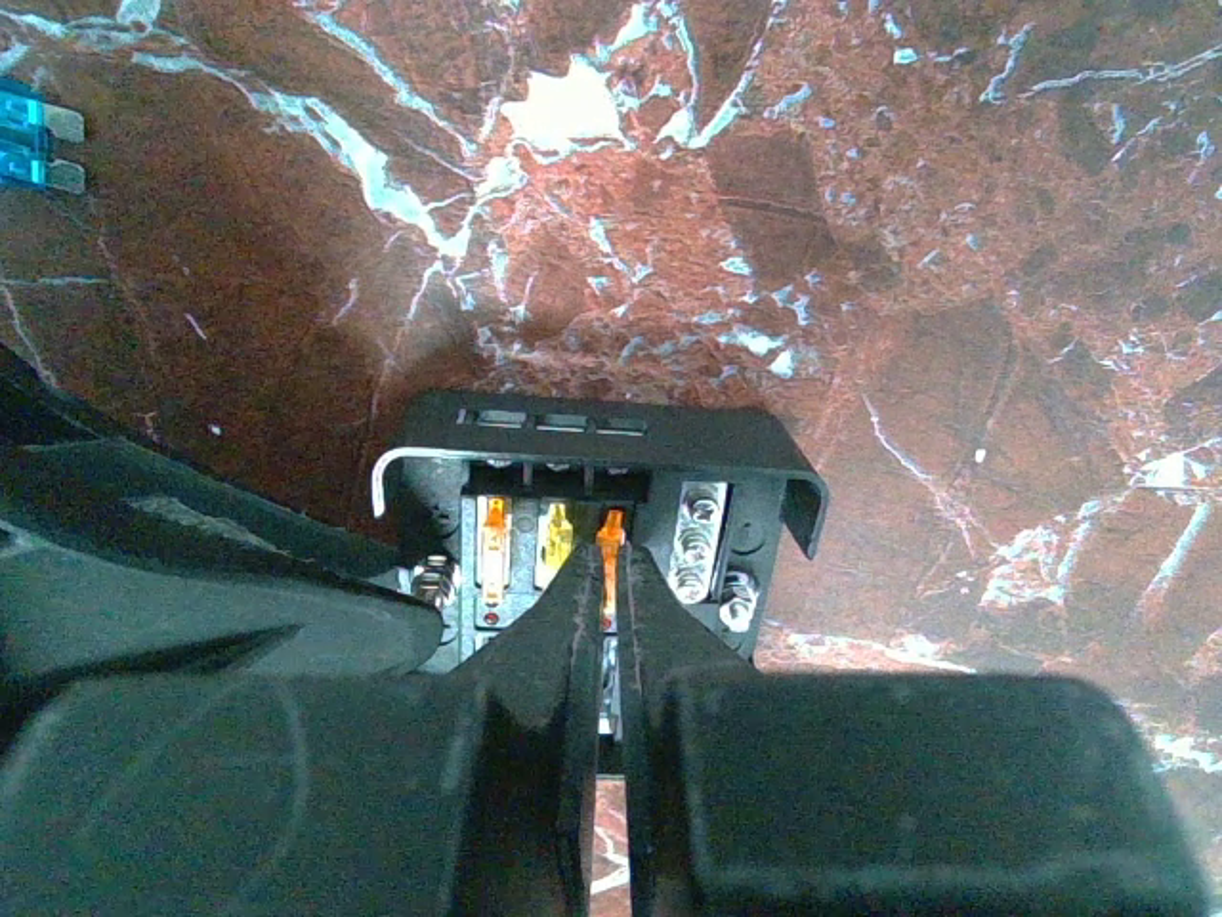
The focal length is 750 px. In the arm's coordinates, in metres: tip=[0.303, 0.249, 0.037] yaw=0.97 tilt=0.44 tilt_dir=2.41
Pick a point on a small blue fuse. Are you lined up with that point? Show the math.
Small blue fuse: pixel (35, 125)
Going straight down, the gripper lands at: (586, 537)
Offset right in the image ≈ -0.098 m
Offset up in the image ≈ 0.079 m
Image right, in the arm's axes = (cos(yaw), sin(yaw)) = (cos(0.97), sin(0.97)) = (0.565, 0.825)
Image up, in the arm's axes = (-sin(yaw), cos(yaw)) = (-0.825, 0.565)
Move = offset right × image right + offset up × image up = -0.098 × (0.565, 0.825) + 0.079 × (-0.825, 0.565) = (-0.121, -0.036) m
New position = tip + move = (0.303, 0.249) + (-0.121, -0.036) = (0.182, 0.213) m
Length of the move = √((-0.121)² + (-0.036)²) = 0.126 m
Lined up (within 0.02 m)? 0.126 ≥ 0.02, so no
